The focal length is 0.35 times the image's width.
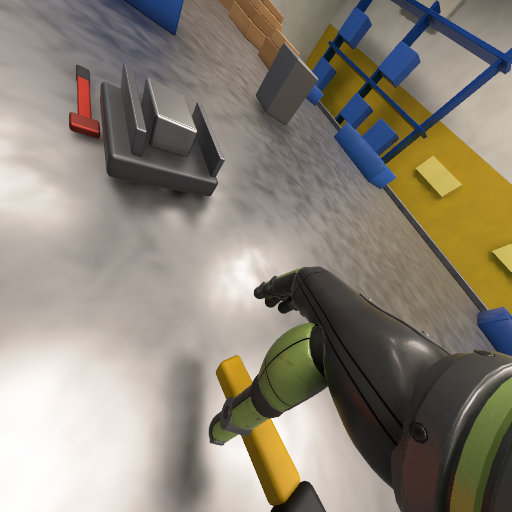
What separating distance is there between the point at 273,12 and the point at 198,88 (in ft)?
7.13

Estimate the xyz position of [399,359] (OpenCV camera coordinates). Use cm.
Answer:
(4.5, 3.2, 6.1)

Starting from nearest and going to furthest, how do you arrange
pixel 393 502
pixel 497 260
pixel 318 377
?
pixel 318 377 < pixel 393 502 < pixel 497 260

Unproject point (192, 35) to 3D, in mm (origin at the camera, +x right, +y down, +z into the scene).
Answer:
(-284, -988, 879)

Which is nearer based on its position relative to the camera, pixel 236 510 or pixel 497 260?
pixel 236 510

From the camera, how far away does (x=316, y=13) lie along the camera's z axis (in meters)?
4.64

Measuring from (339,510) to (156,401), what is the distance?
24.7 centimetres

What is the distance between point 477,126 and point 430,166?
0.72 meters

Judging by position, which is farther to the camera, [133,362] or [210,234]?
[210,234]

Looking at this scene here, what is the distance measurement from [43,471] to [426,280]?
54.67 inches

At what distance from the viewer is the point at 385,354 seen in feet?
0.21

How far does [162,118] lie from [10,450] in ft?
1.13

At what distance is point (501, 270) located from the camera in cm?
295.6

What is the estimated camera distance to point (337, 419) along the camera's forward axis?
0.28 m

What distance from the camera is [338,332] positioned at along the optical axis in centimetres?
8.0

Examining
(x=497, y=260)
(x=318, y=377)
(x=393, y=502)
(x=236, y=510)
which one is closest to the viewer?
(x=318, y=377)

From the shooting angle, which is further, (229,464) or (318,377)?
(229,464)

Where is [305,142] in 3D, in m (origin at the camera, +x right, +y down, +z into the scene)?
(0.271, -0.622, 1.075)

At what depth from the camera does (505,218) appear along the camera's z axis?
2.92 meters

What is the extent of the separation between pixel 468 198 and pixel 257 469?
4.74m

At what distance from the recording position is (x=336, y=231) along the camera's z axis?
0.66 meters

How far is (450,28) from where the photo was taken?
2779 mm

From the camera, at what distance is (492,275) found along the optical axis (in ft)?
9.92
